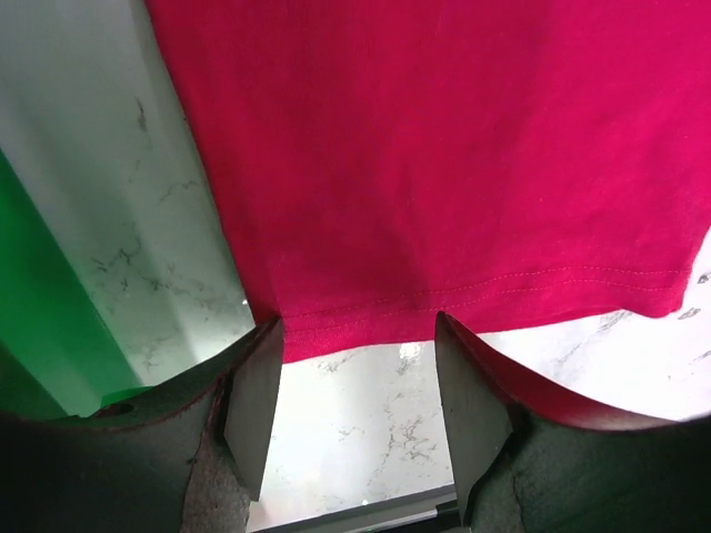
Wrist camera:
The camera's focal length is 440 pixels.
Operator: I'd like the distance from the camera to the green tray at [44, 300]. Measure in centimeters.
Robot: About 10.5 cm.
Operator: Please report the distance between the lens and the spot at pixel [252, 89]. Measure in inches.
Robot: About 3.9 in.
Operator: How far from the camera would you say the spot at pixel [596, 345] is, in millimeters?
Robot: About 209 mm.
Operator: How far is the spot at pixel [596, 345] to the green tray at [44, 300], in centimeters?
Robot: About 21.9 cm.
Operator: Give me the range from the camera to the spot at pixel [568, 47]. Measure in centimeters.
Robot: About 10.7 cm.
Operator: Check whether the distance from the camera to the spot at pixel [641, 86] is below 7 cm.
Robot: No.
